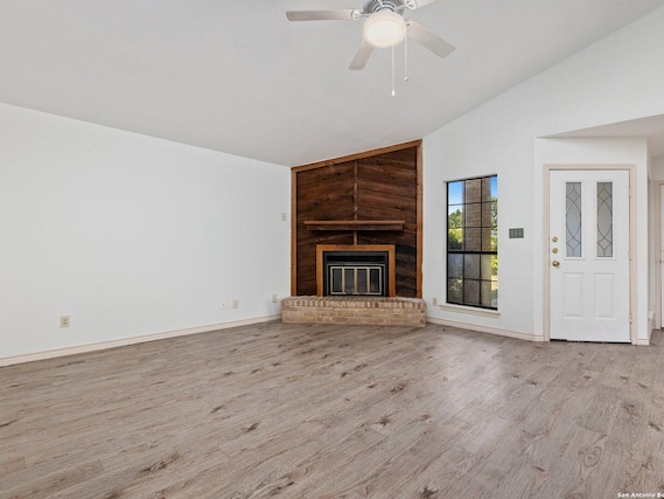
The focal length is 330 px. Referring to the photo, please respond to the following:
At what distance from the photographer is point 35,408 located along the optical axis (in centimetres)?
237

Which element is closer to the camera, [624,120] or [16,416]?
[16,416]

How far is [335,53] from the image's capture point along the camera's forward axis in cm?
281

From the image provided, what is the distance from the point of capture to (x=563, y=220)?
3.77m

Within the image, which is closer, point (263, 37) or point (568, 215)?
point (263, 37)

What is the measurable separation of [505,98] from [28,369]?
5.81 m

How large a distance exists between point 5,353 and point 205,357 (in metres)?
1.81

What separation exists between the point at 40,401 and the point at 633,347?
217 inches

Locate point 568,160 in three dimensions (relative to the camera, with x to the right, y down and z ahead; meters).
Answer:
(2.76, -1.03, 3.72)

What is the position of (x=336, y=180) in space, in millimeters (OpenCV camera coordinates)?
(83, -1105, 5258)

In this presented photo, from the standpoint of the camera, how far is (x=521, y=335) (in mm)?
3860

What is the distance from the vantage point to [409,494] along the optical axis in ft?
4.74

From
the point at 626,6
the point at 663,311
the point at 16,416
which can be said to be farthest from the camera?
the point at 663,311

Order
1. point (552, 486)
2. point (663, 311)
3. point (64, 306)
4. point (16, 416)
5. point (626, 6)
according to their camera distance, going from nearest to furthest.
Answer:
point (552, 486) < point (16, 416) < point (626, 6) < point (64, 306) < point (663, 311)

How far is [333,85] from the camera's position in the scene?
3.27 meters

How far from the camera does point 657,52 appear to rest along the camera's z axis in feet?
9.61

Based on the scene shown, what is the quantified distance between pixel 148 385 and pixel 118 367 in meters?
0.65

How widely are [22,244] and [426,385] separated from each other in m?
3.99

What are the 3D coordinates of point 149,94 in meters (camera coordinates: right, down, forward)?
(-1.69, -1.45, 3.12)

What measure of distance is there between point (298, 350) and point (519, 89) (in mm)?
3999

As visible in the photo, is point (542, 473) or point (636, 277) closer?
point (542, 473)

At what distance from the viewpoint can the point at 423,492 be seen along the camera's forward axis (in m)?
1.46

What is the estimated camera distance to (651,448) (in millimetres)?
1714
